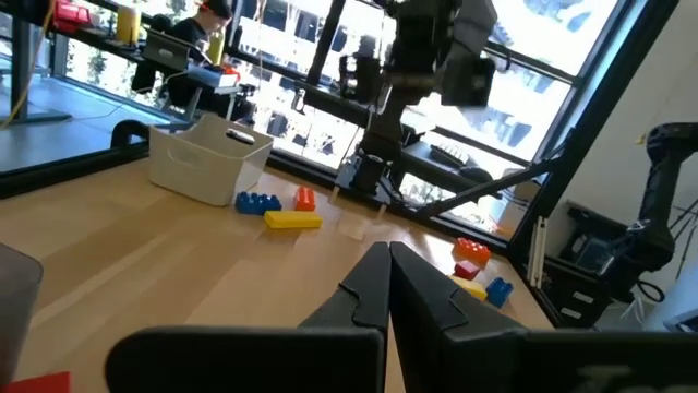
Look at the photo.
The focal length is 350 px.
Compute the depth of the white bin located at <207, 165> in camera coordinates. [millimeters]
484 millimeters
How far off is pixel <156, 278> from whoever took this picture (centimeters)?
34.4 centimeters
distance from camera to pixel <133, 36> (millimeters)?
2121 millimeters
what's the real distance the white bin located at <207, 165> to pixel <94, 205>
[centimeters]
13.9 centimeters
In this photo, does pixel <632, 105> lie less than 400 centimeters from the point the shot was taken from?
Yes
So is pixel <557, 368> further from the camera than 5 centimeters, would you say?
No
